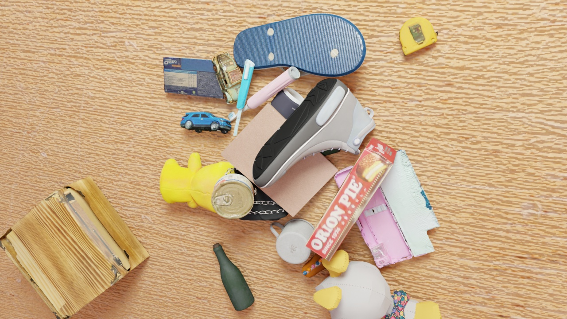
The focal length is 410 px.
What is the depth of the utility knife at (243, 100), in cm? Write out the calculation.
Edges: (250, 60), (235, 136)
Physical size across the view ≈ 16.5 cm
Size in pixels = sqrt((250 - 235)^2 + (136 - 60)^2) = 77 px
Depth = focal length * physical size / size in pixels = 410 * 16.5 / 77 = 87.9 cm
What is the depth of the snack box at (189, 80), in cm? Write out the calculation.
Edges: (164, 75), (217, 80)
Physical size across the view ≈ 12.1 cm
Size in pixels = sqrt((217 - 164)^2 + (80 - 75)^2) = 53 px
Depth = focal length * physical size / size in pixels = 410 * 12.1 / 53 = 93.6 cm
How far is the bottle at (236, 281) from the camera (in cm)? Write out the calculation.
Edges: (214, 243), (246, 308)
Physical size across the view ≈ 17.9 cm
Size in pixels = sqrt((246 - 214)^2 + (308 - 243)^2) = 72 px
Depth = focal length * physical size / size in pixels = 410 * 17.9 / 72 = 101.9 cm
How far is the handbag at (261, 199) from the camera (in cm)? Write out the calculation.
Edges: (228, 170), (283, 217)
Physical size across the view ≈ 15.8 cm
Size in pixels = sqrt((283 - 228)^2 + (217 - 170)^2) = 72 px
Depth = focal length * physical size / size in pixels = 410 * 15.8 / 72 = 90.0 cm
